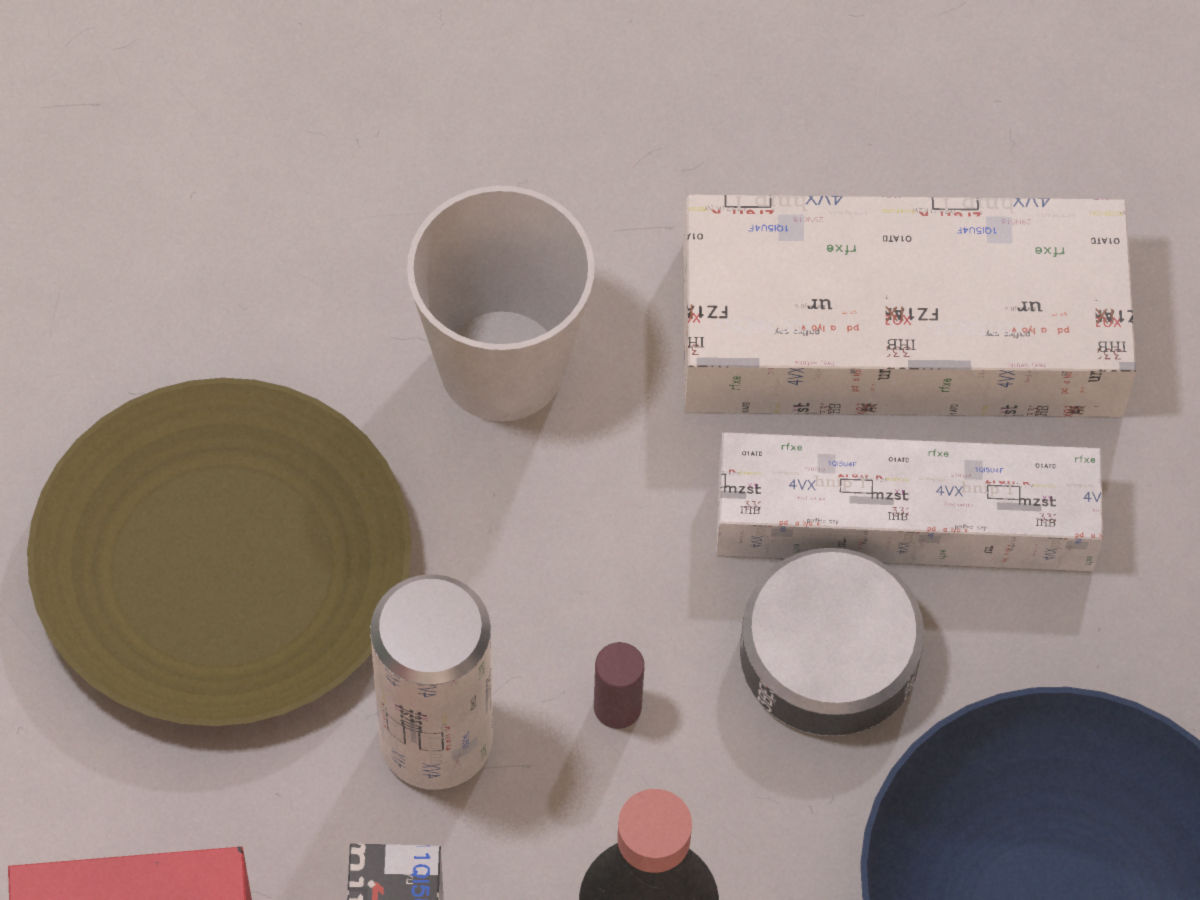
Q1. Quick one: depth of the box at (910, 501)?
A) 3.3 ft
B) 6.4 ft
C) 12.3 ft
D) 23.6 ft
A1. B)

Q2. What's the depth of the can at (433, 681) in this frame?
A) 5.9 ft
B) 3.5 ft
A2. A)

Q3. Does the surface at (502, 863) sit beyond the 4.5 ft mark from the camera?
A) Yes
B) No
A3. A)

Q4. depth of the surface at (1079, 873)
A) 1.6 ft
B) 3.1 ft
C) 6.3 ft
A4. C)

Q5. So how far away from us is the surface at (363, 612) in this picture?
A) 15.7 ft
B) 6.4 ft
C) 10.0 ft
A5. B)

